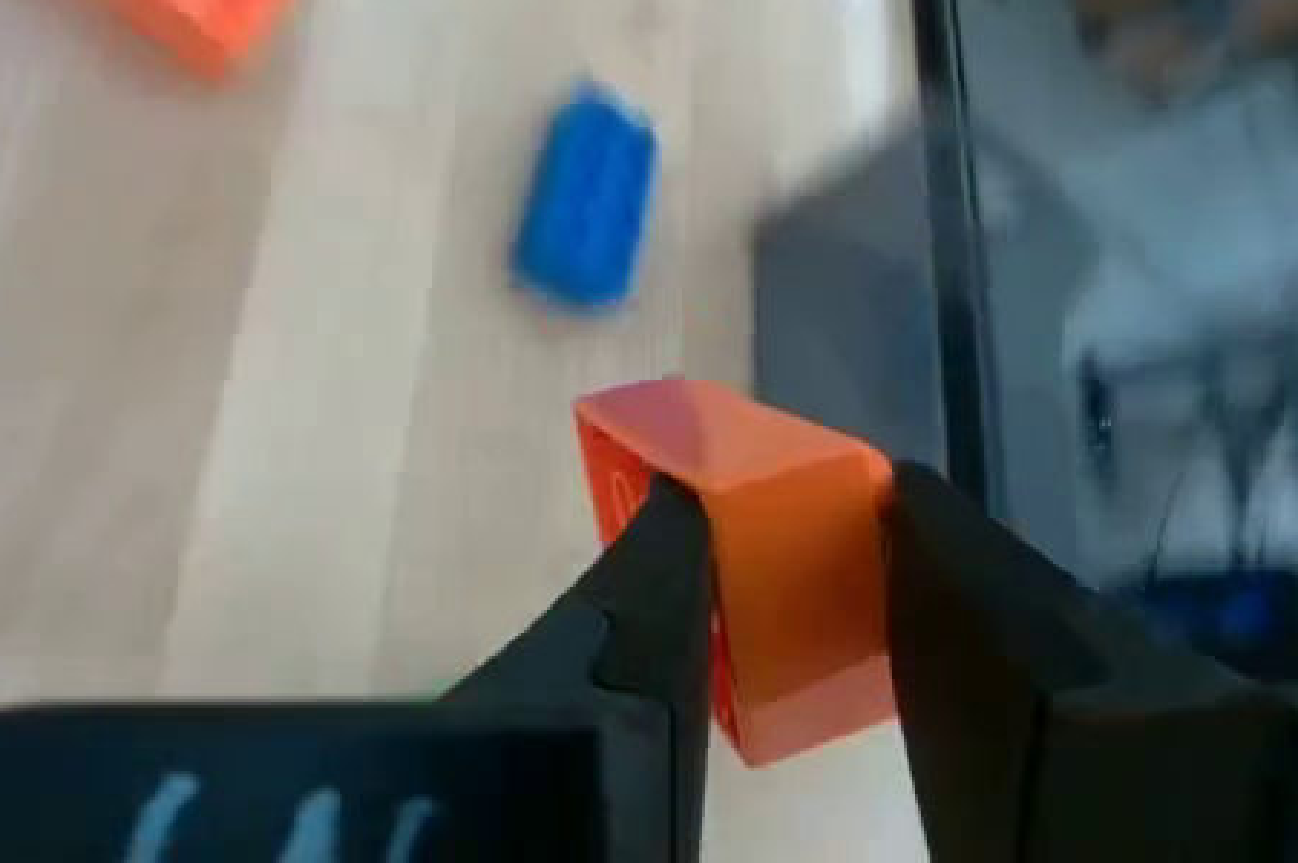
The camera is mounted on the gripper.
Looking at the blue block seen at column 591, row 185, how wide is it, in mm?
35 millimetres
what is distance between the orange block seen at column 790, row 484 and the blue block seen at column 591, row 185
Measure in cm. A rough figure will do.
20 centimetres
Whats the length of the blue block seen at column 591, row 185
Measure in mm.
66 millimetres
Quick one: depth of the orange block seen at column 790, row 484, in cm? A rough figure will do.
9 centimetres
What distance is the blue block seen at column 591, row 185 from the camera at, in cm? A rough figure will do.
28 centimetres
